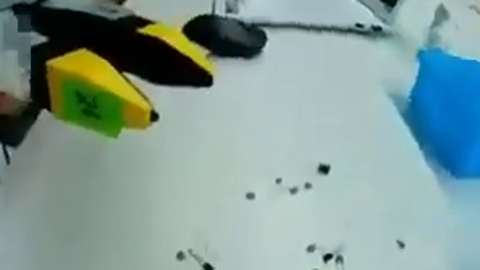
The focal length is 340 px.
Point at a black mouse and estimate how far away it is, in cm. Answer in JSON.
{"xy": [230, 37], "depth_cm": 34.5}
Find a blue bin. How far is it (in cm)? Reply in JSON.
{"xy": [477, 117], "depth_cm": 18.3}
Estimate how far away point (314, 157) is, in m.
0.23
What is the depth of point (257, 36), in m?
0.35
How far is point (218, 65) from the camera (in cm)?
34.2
